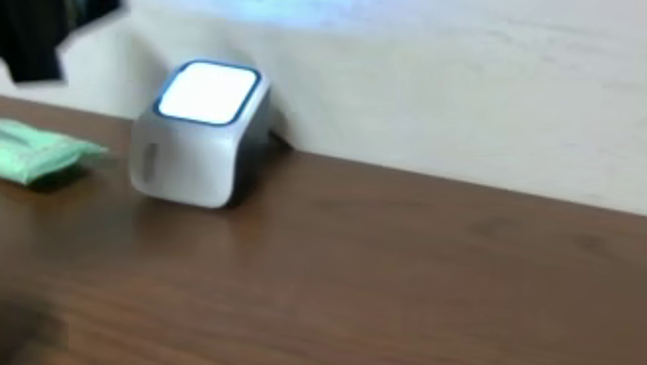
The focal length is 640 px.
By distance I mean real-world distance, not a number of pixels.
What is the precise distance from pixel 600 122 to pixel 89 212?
435mm

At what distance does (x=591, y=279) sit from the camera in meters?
0.460

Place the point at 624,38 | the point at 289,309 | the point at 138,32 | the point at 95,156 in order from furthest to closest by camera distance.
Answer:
the point at 138,32 → the point at 95,156 → the point at 624,38 → the point at 289,309

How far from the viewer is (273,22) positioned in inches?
23.88

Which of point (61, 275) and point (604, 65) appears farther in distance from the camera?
point (604, 65)

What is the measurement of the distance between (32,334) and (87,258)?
3.30 inches

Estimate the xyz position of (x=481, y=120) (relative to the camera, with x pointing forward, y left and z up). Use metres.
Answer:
(0.585, -0.147, 0.056)

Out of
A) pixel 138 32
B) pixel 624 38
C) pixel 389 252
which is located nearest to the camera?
pixel 389 252

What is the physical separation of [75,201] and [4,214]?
0.164 feet

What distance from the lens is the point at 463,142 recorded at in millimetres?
597

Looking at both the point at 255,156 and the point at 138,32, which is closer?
the point at 255,156

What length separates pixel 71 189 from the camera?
53.1cm

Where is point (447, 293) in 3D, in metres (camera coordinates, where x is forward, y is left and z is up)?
(0.430, -0.087, -0.077)

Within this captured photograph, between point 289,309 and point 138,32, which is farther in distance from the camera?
point 138,32

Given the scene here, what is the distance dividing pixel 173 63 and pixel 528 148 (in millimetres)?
352

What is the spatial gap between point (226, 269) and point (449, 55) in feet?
0.922

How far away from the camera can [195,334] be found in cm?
37.4

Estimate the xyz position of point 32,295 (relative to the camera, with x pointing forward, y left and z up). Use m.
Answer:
(0.398, 0.177, -0.070)

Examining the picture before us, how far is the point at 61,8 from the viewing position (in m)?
0.334

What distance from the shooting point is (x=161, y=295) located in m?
0.407

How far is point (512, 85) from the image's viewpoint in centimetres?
56.5

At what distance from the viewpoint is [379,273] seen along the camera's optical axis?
449mm

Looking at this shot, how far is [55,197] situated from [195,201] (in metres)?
0.108
